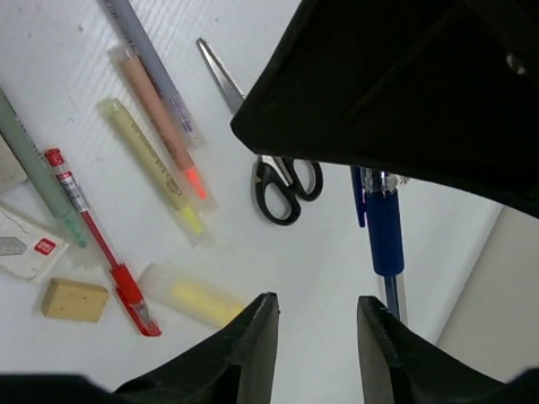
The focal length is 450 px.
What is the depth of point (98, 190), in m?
0.268
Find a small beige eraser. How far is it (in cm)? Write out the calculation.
Position in the image: (75, 300)
Edges: (71, 320), (78, 282)
Apparent size = √((78 − 71)² + (320 − 282)²) = 39 px
True size ≈ 2.4 cm
Distance = focal length × true size ÷ apparent size = 450 × 2.4 ÷ 39 = 27.7 cm
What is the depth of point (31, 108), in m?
0.231
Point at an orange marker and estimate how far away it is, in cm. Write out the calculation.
Position in the image: (128, 60)
Edges: (121, 49), (207, 199)
Apparent size = √((207 − 121)² + (199 − 49)²) = 173 px
True size ≈ 10.5 cm
Distance = focal length × true size ÷ apparent size = 450 × 10.5 ÷ 173 = 27.3 cm
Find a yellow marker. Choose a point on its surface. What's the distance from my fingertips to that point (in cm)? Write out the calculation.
Where the fingertips would meet: at (316, 304), depth ≈ 14.9 cm
Yellow marker: at (114, 111), depth ≈ 25.3 cm
Ahead = object depth − fingertip depth = 25.3 − 14.9 = 10.4 cm
Right of the fingertips ≈ -11.5 cm
Down from the fingertips ≈ -9.6 cm
Straight-line distance = √(ahead² + right² + down²) = √(10.4² + (-11.5)² + (-9.6)²) = 18.2 cm
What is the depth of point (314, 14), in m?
0.097
